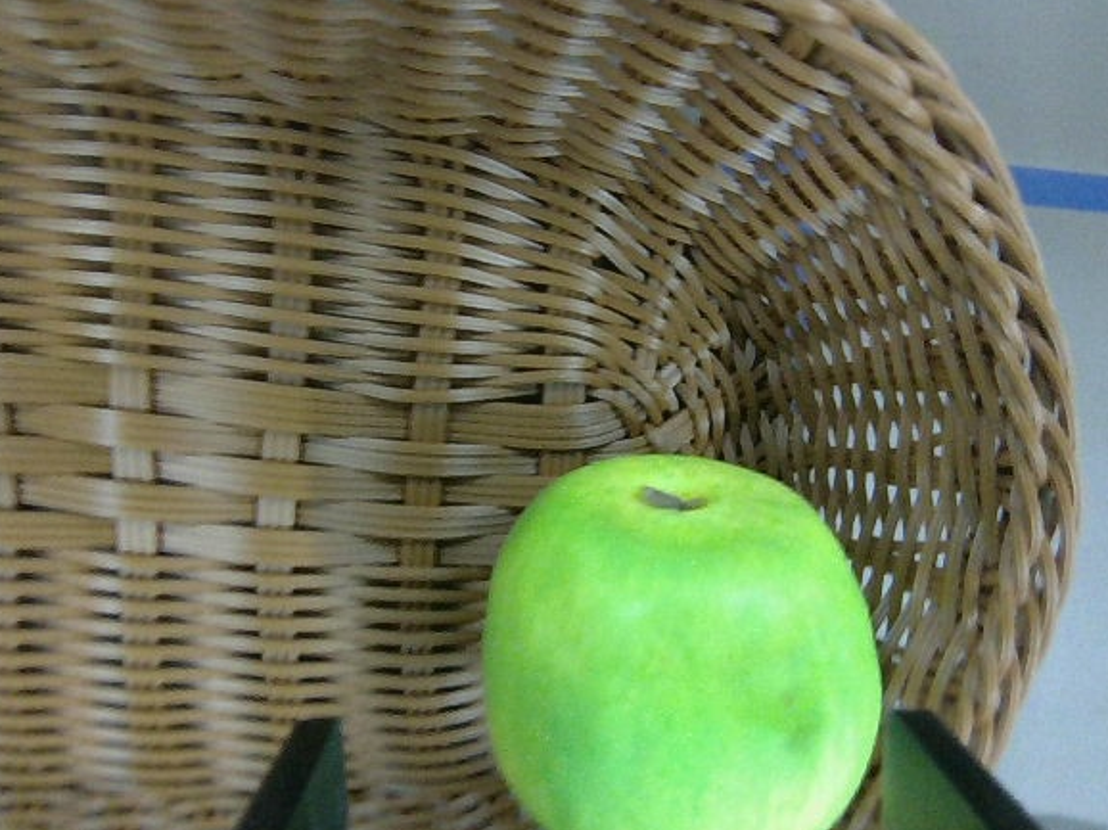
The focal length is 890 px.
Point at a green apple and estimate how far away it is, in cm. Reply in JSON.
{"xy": [681, 664], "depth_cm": 15.9}
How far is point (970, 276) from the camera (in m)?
0.180
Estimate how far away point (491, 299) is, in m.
0.216
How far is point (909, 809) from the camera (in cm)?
13.5
